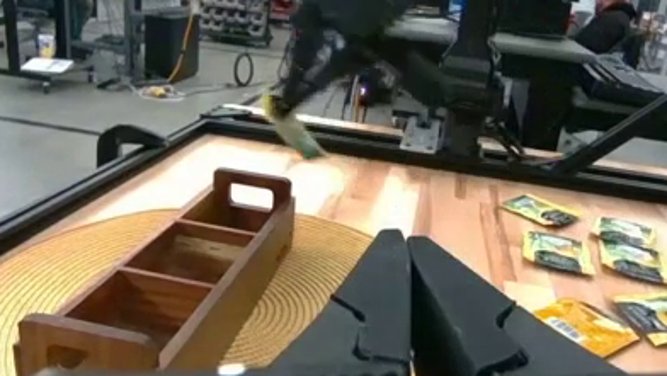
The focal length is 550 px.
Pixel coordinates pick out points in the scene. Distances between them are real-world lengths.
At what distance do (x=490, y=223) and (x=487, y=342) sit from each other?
538 mm

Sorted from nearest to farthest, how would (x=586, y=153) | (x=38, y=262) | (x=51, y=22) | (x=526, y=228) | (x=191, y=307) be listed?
(x=191, y=307), (x=38, y=262), (x=526, y=228), (x=586, y=153), (x=51, y=22)

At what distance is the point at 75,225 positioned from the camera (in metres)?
0.504

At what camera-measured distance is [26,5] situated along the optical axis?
3796 mm

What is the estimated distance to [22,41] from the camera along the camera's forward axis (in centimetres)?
391.4

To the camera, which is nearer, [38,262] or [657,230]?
[38,262]

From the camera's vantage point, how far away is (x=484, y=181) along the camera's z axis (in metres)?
0.690

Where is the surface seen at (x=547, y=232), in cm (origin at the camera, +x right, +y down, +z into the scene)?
(23.0, 4.7, 58.2)

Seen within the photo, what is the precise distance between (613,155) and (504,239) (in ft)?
1.055

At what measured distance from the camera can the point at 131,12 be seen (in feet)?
12.289

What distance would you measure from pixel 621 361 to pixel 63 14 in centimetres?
406.6

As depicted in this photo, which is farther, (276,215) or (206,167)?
(206,167)

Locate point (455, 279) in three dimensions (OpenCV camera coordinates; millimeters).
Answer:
(19, 14, 84)

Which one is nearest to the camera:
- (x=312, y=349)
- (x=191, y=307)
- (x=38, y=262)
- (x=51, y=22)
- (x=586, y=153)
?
(x=312, y=349)

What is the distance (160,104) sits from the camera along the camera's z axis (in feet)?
11.471

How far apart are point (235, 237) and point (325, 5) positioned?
18.6 centimetres

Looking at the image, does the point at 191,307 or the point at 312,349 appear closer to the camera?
the point at 312,349

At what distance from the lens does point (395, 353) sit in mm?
64

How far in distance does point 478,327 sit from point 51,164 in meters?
2.863

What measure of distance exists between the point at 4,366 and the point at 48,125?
10.047ft

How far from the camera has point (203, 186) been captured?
0.609m

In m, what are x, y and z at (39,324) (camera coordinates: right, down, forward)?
(-0.155, 0.072, 0.302)

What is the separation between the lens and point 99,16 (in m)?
3.963
